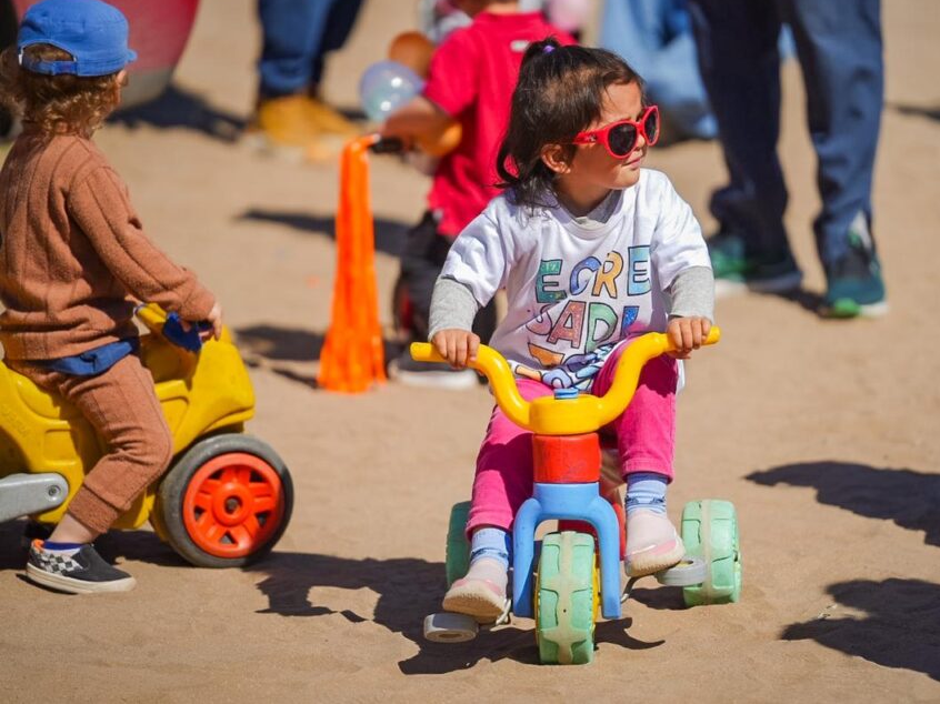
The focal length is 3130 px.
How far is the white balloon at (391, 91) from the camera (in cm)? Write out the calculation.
Endpoints: (362, 111), (415, 71)
Real size ≈ 23.8 cm
Apparent size = √((415 - 362)² + (111 - 71)²) = 66 px
Depth = focal length × real size / apparent size = 3130 × 23.8 / 66 = 1128.7 cm
